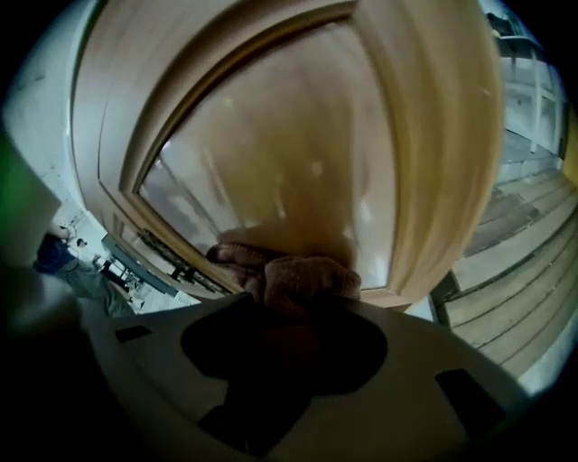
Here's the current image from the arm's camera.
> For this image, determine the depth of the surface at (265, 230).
Roughly 83 millimeters from the viewpoint.
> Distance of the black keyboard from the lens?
I don't see a black keyboard.
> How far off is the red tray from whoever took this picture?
There isn't a red tray in this view.
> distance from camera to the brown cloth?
It's roughly 84 millimeters from the lens.
